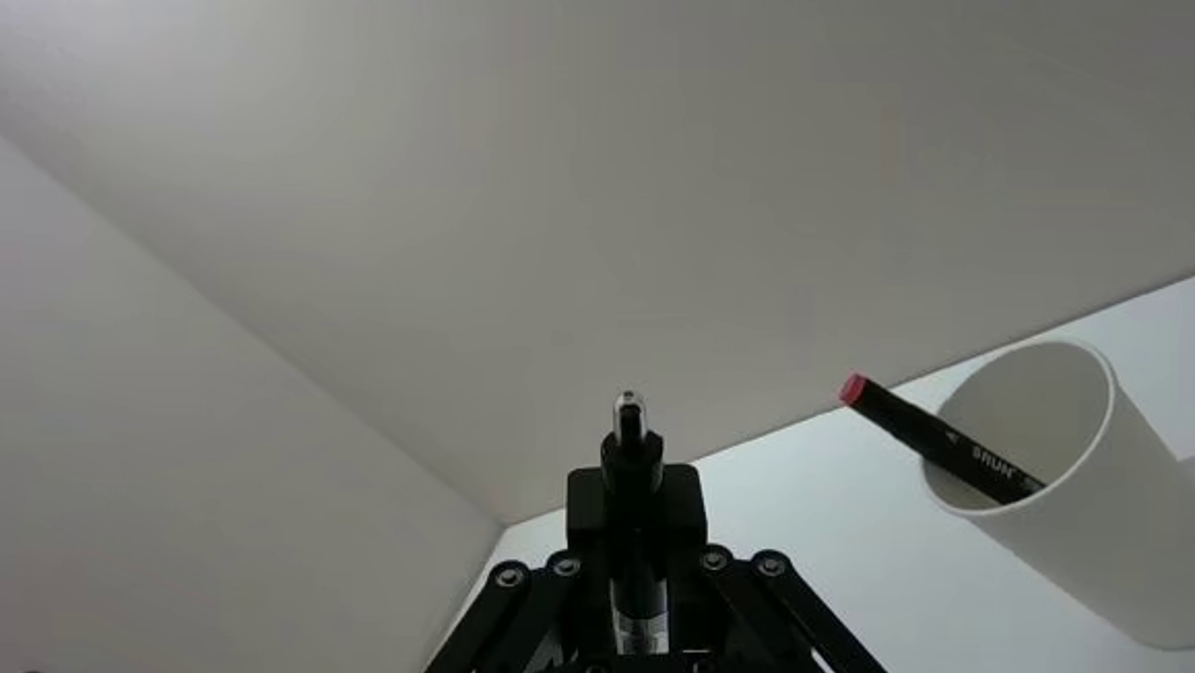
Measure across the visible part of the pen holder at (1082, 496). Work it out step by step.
Physical span ≈ 7.4 cm
Edges: (1045, 577), (1150, 427)
Span in the image = sqrt((1150 - 1045)^2 + (577 - 427)^2) = 183 px
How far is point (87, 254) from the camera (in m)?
0.89
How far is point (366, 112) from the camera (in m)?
0.65
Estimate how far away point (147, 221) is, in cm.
91.3
